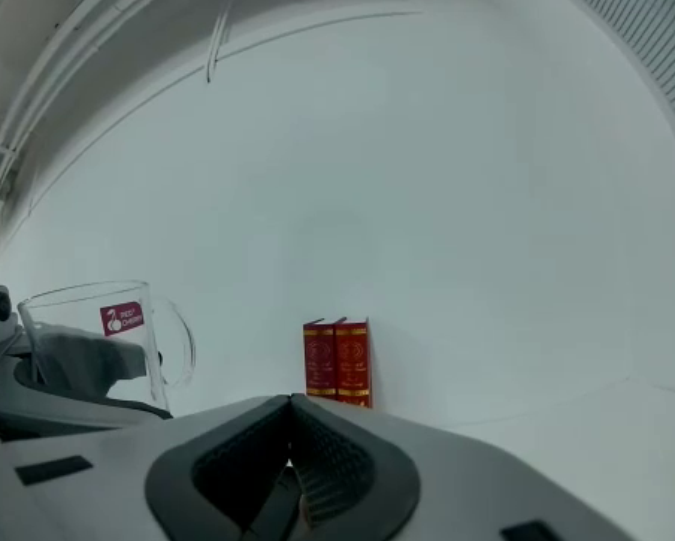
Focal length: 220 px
0.4 meters: is the point at (359, 135) farther than that from the camera? (Y/N) Y
When you look at this photo, can you tell me which of the two, the point at (330, 390) or the point at (447, 135), is positioned farther away from the camera that took it? The point at (447, 135)
How far off is the point at (160, 278) from whoever took this picture (meters)? Roughly 0.573 meters
